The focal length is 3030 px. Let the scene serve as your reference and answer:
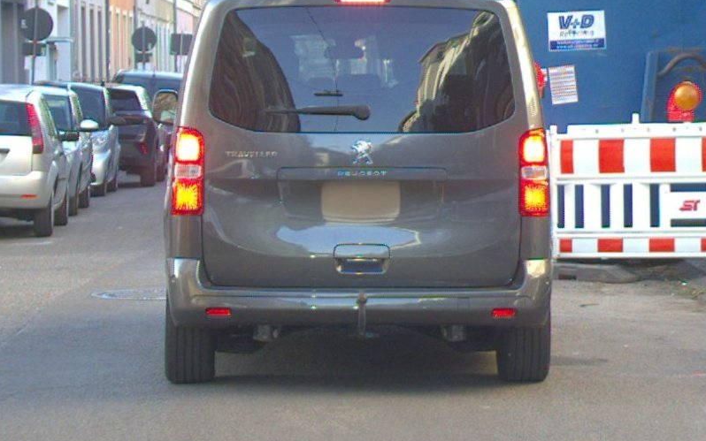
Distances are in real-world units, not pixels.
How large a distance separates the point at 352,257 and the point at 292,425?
105 cm

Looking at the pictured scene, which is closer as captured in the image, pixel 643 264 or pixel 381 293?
pixel 381 293

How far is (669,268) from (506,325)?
37.4 feet

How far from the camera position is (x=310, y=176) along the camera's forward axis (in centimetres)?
1385

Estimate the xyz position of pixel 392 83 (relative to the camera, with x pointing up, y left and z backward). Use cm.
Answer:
(62, -18, -1390)

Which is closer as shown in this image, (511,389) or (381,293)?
(381,293)

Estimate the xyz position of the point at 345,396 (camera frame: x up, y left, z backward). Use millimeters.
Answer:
(-825, 35, -14345)

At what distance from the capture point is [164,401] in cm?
1428

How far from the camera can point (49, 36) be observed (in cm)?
5831

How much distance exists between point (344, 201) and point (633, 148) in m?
8.66

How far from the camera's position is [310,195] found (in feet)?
45.5

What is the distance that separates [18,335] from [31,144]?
39.1 feet

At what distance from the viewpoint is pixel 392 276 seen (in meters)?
13.9

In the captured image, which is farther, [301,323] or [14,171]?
[14,171]

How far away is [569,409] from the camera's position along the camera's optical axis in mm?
13792

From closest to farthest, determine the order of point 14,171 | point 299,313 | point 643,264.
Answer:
point 299,313 < point 643,264 < point 14,171

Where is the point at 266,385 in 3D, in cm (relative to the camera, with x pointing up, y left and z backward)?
(-81, 42, -1490)

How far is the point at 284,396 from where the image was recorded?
14.4 metres

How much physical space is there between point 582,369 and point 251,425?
10.0ft

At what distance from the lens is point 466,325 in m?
13.8

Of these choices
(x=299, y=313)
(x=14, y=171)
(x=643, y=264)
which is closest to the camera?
(x=299, y=313)

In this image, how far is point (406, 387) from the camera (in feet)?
47.7

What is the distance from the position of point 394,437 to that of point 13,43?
41.1m
